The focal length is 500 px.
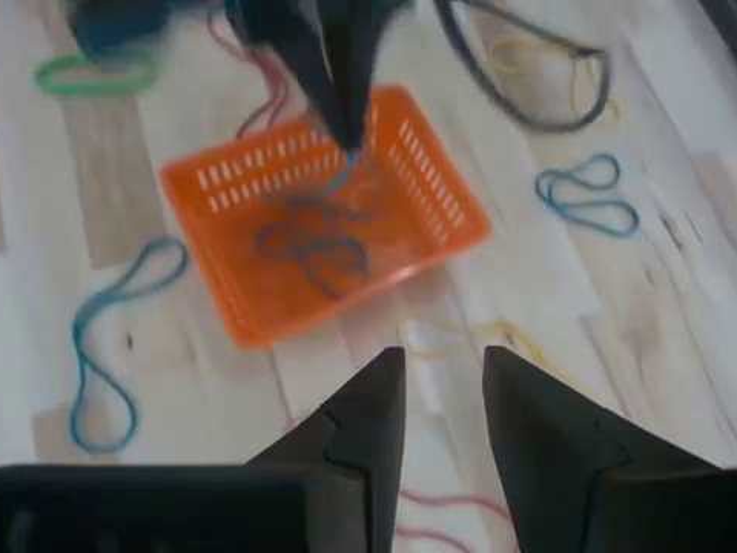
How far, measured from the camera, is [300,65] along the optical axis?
213mm

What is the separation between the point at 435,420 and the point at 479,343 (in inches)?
2.25

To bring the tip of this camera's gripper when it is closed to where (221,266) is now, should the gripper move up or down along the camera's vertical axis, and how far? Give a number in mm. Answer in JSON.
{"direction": "up", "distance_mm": 25}

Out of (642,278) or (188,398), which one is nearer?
(188,398)

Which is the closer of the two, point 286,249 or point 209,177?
point 209,177

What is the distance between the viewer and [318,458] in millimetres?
61

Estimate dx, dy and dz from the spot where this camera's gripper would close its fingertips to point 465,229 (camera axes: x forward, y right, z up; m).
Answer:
(0.189, 0.042, 0.047)

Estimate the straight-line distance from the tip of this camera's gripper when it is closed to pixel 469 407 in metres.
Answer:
0.21

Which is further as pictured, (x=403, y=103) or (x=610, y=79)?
(x=610, y=79)

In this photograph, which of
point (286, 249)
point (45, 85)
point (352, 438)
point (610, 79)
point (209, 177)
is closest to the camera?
point (352, 438)

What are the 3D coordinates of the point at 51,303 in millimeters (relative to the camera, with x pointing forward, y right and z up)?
(303, -187, -16)

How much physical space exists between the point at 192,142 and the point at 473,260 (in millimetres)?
208

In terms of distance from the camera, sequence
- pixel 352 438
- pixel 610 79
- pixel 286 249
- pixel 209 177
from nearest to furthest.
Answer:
1. pixel 352 438
2. pixel 209 177
3. pixel 286 249
4. pixel 610 79

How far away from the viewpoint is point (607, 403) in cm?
31.5

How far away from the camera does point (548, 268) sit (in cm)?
34.1

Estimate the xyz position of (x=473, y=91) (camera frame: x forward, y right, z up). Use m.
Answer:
(0.381, 0.082, 0.143)

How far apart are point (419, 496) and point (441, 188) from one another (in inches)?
7.26

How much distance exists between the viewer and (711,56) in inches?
16.44

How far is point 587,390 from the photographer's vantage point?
0.32m

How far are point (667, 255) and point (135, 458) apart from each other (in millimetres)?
375

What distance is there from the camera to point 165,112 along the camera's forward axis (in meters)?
0.35

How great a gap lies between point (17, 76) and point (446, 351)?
340mm

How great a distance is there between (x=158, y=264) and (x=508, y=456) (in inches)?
11.02

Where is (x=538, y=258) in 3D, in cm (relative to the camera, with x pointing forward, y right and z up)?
(34.3, 11.9, 1.2)

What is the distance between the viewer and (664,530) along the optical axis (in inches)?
1.74

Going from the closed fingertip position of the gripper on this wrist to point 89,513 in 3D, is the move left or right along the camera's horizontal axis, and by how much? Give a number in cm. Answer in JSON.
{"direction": "left", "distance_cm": 3.8}

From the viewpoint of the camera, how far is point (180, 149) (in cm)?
34.3
